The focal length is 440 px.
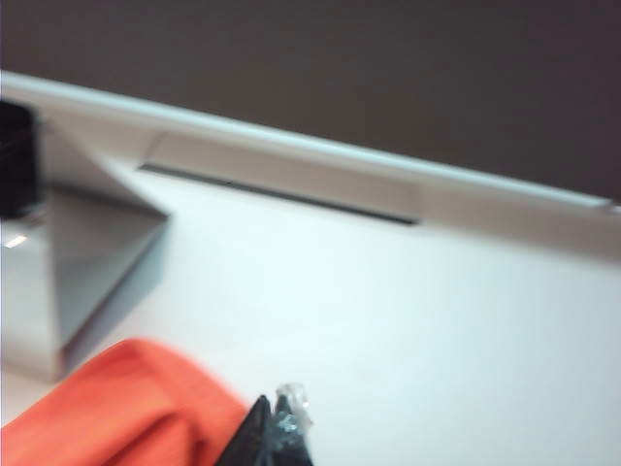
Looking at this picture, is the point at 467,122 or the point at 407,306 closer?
the point at 407,306

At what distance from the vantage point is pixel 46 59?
0.627 meters

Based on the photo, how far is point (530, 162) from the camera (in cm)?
63.0

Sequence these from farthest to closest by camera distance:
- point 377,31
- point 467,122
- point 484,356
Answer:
point 467,122 → point 377,31 → point 484,356

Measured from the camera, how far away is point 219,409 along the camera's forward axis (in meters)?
0.312

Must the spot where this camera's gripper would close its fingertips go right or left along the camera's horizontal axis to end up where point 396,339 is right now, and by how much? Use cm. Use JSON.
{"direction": "right", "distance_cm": 9.0}

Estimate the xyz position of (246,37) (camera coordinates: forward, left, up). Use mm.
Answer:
(563, 88, 247)

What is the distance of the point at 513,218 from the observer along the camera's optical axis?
62.3cm

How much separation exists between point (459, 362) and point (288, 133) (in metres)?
0.394

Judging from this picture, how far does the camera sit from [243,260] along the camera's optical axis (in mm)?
488

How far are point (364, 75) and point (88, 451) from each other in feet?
1.630

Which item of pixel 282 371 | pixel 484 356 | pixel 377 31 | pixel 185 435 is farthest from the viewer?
pixel 377 31

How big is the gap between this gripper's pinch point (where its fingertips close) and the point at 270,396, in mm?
307

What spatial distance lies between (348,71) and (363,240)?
0.221 meters

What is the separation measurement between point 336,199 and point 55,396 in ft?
1.231

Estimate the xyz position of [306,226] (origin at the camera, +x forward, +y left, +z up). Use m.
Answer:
(0.543, 0.012, 0.006)

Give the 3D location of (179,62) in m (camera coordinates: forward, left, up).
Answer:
(0.600, 0.184, 0.229)

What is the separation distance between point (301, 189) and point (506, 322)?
29.6 cm

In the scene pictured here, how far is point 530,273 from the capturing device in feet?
1.798

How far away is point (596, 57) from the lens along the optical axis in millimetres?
520

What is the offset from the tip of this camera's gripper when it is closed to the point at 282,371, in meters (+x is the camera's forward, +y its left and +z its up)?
(0.305, 0.021, -0.089)

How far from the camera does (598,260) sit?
23.09 inches

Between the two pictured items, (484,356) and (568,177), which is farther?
(568,177)

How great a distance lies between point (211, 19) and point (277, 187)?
0.732 feet

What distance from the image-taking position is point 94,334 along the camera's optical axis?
39.7cm

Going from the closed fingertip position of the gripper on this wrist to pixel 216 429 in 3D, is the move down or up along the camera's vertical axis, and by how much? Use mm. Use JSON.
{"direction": "down", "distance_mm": 97}

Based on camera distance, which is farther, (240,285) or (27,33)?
(27,33)
